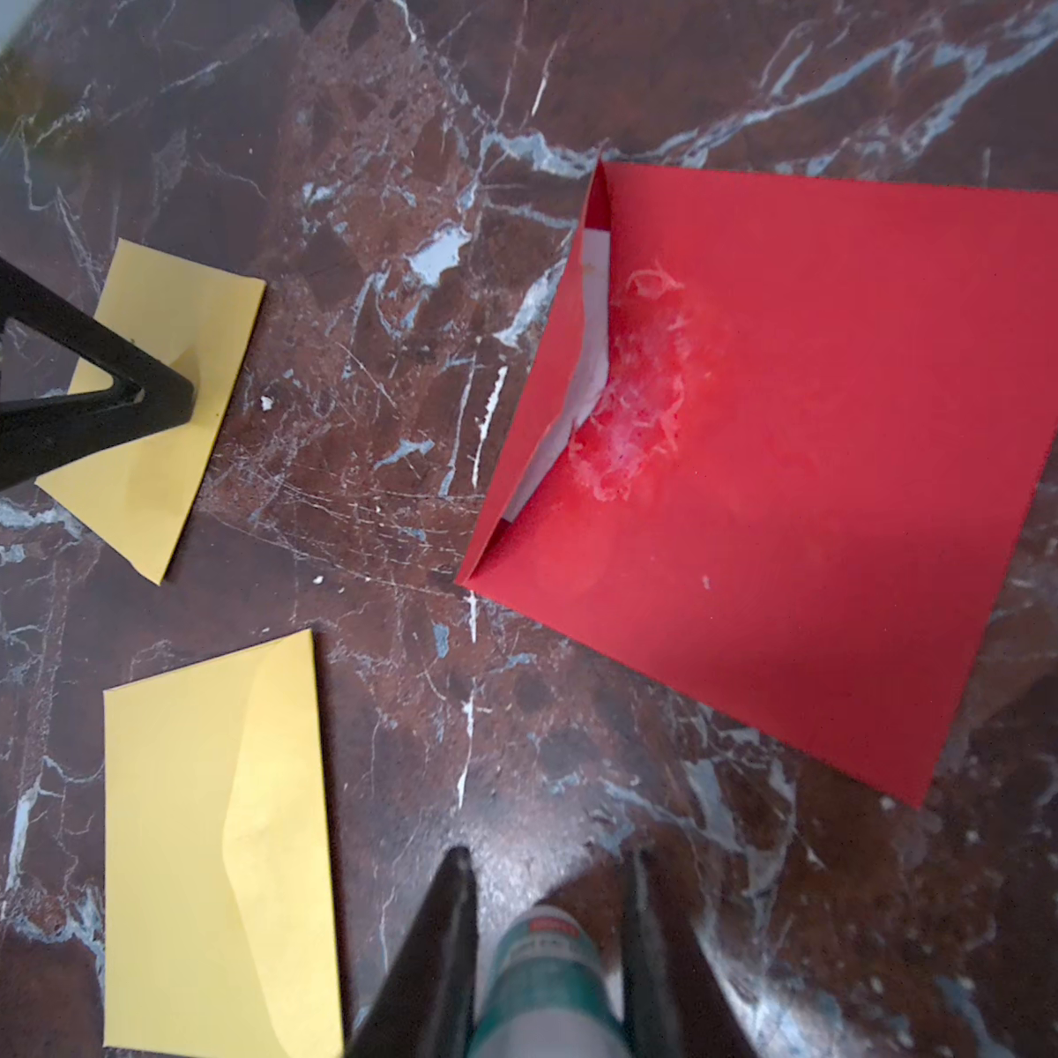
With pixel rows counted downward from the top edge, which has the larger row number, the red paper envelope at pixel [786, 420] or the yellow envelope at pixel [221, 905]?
the yellow envelope

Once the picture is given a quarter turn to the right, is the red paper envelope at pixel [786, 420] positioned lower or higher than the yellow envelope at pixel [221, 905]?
lower

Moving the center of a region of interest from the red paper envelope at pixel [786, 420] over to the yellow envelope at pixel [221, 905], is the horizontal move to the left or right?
left

